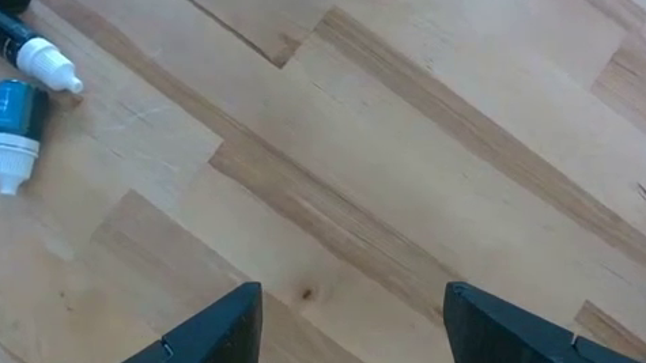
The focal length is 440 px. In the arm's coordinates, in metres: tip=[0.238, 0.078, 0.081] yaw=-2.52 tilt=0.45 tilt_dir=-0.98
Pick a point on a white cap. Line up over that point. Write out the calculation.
White cap: pixel (41, 60)
Going straight down, the gripper lands at: (343, 290)
Gap right in the picture ~ -0.131 m
Gap up in the picture ~ 0.099 m
Picture right, in the arm's axes = (cos(yaw), sin(yaw)) = (cos(-2.52), sin(-2.52)) = (-0.813, -0.582)
Picture up, in the arm's axes = (-sin(yaw), cos(yaw)) = (0.582, -0.813)
Move = gap right * picture right + gap up * picture up = -0.131 * (-0.813, -0.582) + 0.099 * (0.582, -0.813) = (0.164, -0.004) m
New position = tip + move = (0.238, 0.078) + (0.164, -0.004) = (0.402, 0.074) m
Distance to move = sqrt(0.164**2 + (-0.004)**2) = 0.164 m
Lined up to begin with (within 0.02 m)? 0.164 >= 0.02, so no
